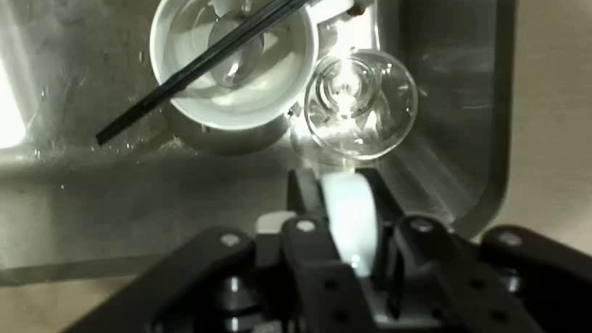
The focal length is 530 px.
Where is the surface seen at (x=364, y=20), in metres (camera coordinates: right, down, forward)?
(0.052, -0.113, 0.417)

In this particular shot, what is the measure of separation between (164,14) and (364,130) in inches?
6.42

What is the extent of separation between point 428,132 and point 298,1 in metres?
0.123

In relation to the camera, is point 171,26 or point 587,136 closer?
point 587,136

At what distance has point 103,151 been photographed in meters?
0.438

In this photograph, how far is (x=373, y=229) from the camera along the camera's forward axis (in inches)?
5.63

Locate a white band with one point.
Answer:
(352, 220)

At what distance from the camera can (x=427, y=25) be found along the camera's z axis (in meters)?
0.360

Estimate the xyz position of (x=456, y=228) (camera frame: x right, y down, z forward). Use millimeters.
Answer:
(83, 32, 288)

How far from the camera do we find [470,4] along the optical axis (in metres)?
0.282

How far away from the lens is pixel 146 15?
0.417m

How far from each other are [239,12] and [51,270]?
21.1cm

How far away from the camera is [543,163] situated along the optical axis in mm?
265

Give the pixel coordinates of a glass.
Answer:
[360,104]

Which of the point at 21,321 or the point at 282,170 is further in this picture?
the point at 282,170

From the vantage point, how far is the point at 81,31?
1.358 ft

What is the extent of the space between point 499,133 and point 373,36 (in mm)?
175

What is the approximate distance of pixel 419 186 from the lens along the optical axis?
349 millimetres

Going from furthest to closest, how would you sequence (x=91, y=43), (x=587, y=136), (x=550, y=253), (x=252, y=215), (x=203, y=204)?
(x=91, y=43)
(x=203, y=204)
(x=252, y=215)
(x=587, y=136)
(x=550, y=253)
